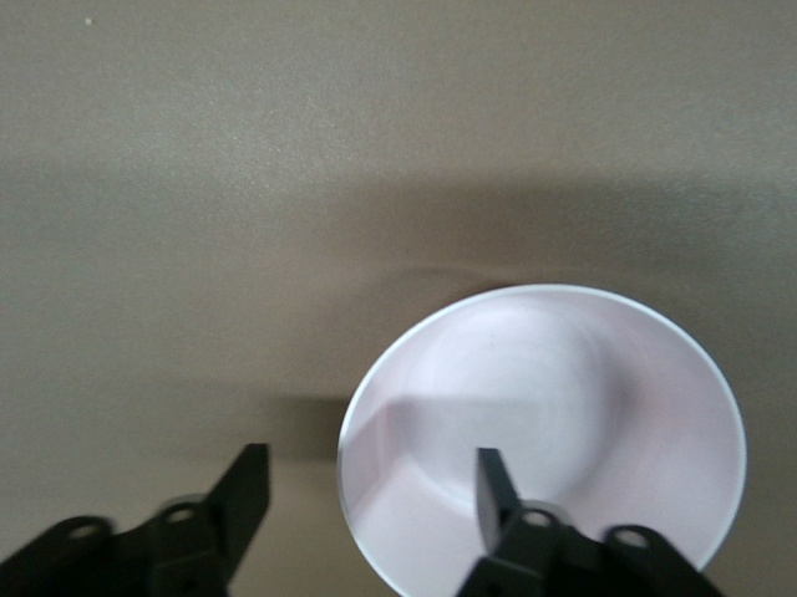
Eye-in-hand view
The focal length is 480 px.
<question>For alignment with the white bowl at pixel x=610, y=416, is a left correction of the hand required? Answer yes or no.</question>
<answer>No</answer>
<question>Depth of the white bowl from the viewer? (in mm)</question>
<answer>About 177 millimetres</answer>
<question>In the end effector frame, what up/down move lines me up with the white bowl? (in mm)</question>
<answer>Up by 20 millimetres</answer>
